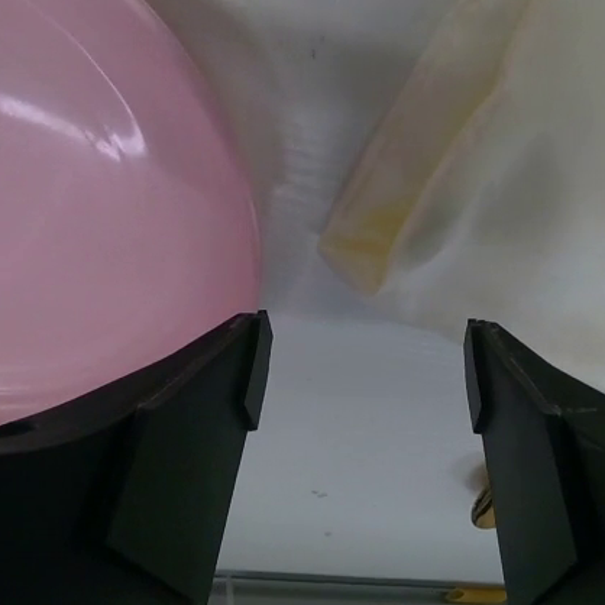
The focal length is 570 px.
Question: What distance separates the plate at 54,204 from the camera (inches)?
Answer: About 6.7 in.

Question: With respect to the gripper, is the plate at 54,204 located on the left or on the right?
Answer: Left.

